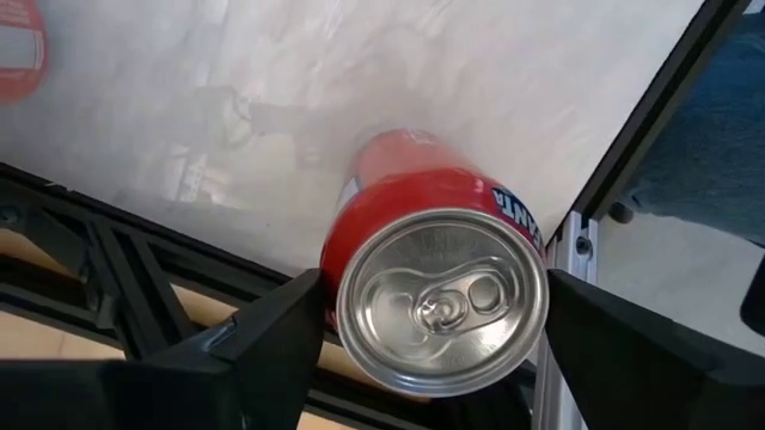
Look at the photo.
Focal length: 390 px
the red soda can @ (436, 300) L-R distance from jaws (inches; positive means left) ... -0.1
